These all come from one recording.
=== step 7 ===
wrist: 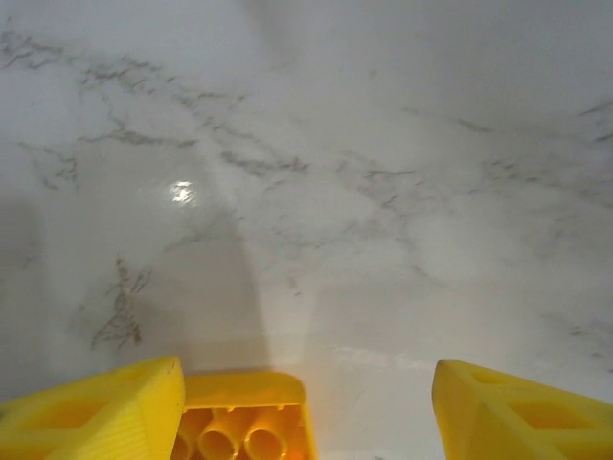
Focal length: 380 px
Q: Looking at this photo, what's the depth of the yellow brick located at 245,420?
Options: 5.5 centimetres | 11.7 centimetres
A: 11.7 centimetres
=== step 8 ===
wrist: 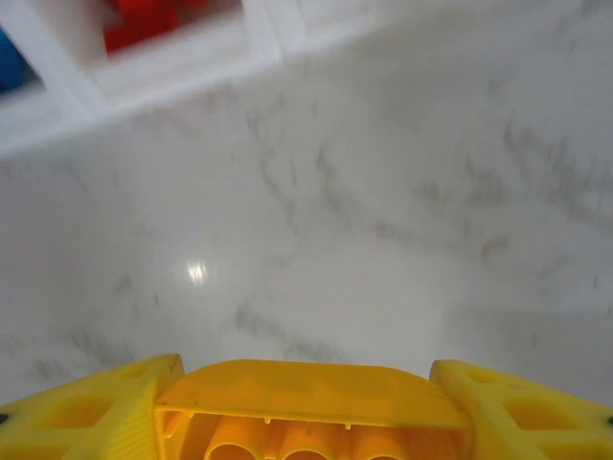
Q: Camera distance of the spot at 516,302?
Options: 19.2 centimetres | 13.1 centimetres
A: 19.2 centimetres
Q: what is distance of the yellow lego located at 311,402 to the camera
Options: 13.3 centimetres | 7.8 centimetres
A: 7.8 centimetres
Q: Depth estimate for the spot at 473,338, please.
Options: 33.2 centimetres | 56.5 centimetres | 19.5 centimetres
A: 19.5 centimetres
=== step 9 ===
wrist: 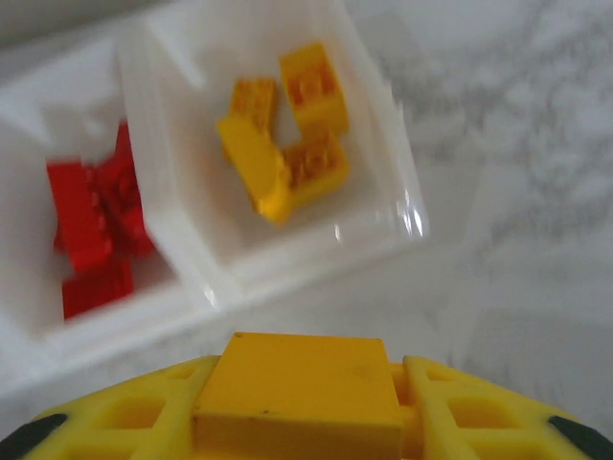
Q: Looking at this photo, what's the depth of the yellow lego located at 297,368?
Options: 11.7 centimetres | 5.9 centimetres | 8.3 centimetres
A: 8.3 centimetres
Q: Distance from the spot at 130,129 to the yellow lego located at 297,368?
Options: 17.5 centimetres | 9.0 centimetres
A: 17.5 centimetres
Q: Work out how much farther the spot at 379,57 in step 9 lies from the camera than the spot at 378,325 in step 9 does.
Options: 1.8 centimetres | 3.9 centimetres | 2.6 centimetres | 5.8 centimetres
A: 5.8 centimetres
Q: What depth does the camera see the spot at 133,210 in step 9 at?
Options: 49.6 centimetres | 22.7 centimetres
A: 22.7 centimetres
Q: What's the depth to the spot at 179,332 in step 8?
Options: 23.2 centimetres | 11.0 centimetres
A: 23.2 centimetres
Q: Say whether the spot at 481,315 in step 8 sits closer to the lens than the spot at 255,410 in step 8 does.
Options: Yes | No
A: No
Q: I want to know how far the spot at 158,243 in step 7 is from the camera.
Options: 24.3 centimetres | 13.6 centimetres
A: 13.6 centimetres
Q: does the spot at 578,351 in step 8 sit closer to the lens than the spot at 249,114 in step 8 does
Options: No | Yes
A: Yes
